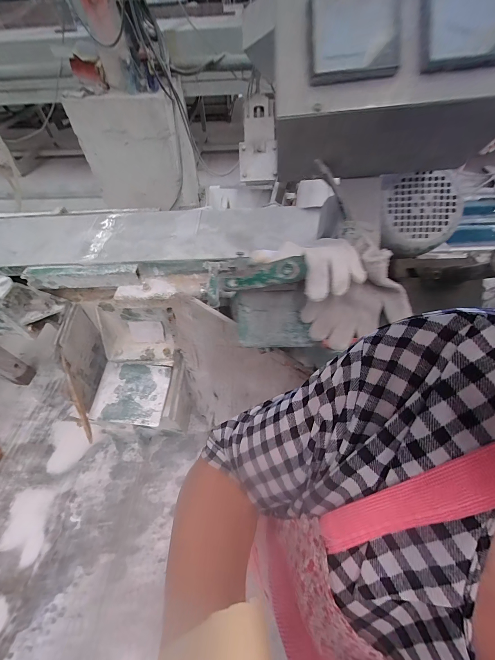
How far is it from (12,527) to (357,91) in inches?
66.95

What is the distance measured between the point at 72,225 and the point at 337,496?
3.975 ft

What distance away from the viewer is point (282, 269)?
29.6cm

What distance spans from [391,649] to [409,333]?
0.20m

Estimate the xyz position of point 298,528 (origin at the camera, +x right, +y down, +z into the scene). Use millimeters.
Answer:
(38, 146, 202)

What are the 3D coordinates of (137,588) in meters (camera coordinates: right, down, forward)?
(-0.388, 0.913, 0.965)

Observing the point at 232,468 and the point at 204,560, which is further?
the point at 232,468

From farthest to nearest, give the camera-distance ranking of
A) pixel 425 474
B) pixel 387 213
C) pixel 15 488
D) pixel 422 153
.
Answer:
pixel 15 488, pixel 387 213, pixel 422 153, pixel 425 474

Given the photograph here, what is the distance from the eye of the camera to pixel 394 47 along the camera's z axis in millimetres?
253

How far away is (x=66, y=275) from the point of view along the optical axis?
860mm

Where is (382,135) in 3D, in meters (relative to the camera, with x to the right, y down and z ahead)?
(0.150, -0.216, 0.304)

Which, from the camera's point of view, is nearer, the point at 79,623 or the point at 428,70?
the point at 428,70

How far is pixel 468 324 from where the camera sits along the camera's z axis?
0.15 m

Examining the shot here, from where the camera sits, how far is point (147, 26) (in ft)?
4.31

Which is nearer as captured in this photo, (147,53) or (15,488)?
(15,488)

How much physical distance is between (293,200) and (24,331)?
1114 mm

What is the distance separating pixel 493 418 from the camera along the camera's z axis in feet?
0.45

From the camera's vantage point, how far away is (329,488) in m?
0.18

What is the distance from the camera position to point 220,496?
0.22 metres

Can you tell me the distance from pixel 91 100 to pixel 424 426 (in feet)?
6.46

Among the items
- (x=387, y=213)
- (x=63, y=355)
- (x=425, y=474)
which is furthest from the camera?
(x=63, y=355)

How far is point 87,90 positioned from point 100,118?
117 millimetres

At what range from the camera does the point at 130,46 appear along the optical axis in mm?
1334
